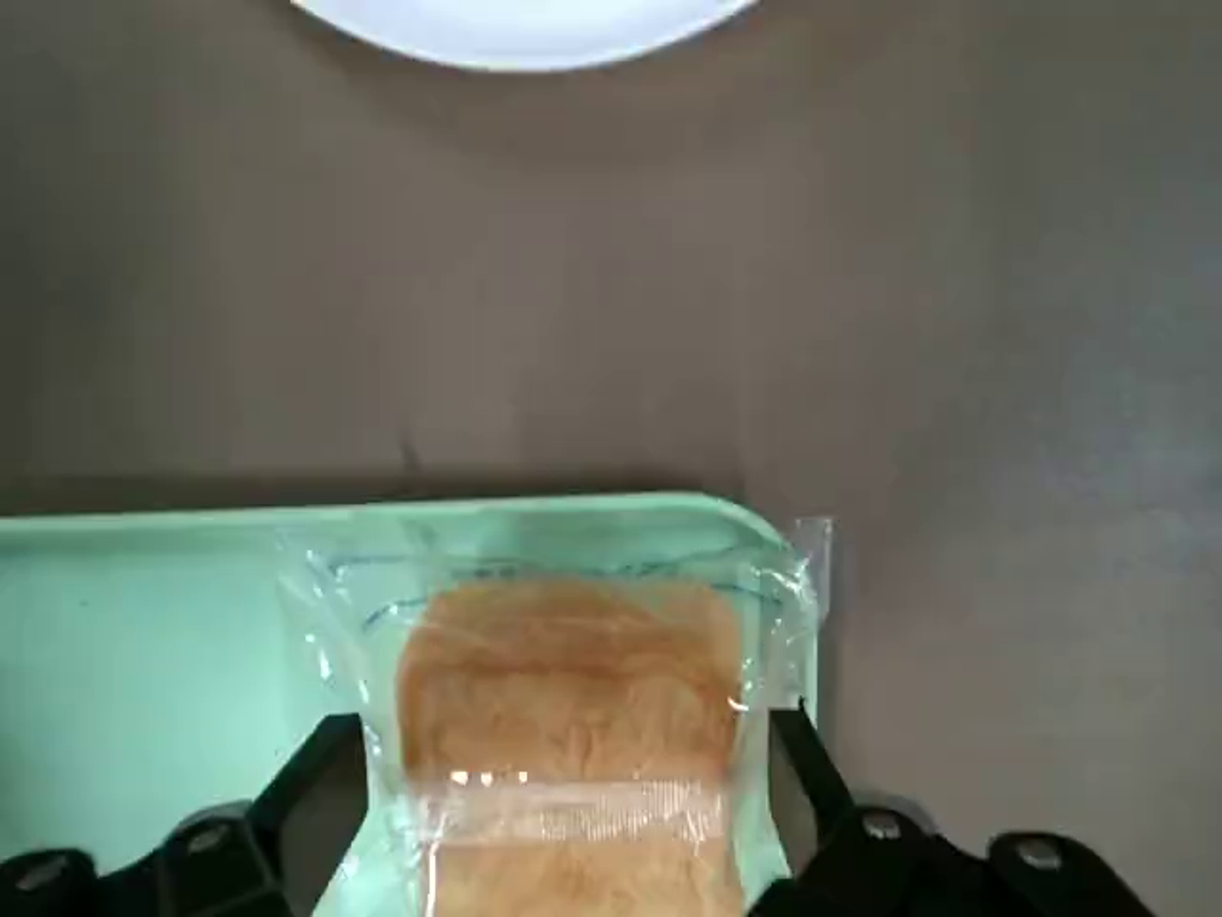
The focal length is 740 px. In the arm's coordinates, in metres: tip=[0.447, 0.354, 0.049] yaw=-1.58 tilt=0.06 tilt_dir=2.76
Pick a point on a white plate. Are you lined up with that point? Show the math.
White plate: at (537, 37)
Spot straight below the gripper: (578, 681)
Error right in the picture ≈ -0.007 m
Error up in the picture ≈ 0.146 m
Picture right, in the arm's axes = (cos(yaw), sin(yaw)) = (cos(-1.58), sin(-1.58)) = (-0.009, -1.000)
Picture up, in the arm's axes = (-sin(yaw), cos(yaw)) = (1.000, -0.009)
Move = error right * picture right + error up * picture up = -0.007 * (-0.009, -1.000) + 0.146 * (1.000, -0.009) = (0.146, 0.006) m
Target = tip + move = (0.447, 0.354) + (0.146, 0.006) = (0.593, 0.360) m
Length of the move = sqrt(0.146^2 + 0.006^2) = 0.146 m
Lined up (within 0.02 m)? 0.146 >= 0.02, so no
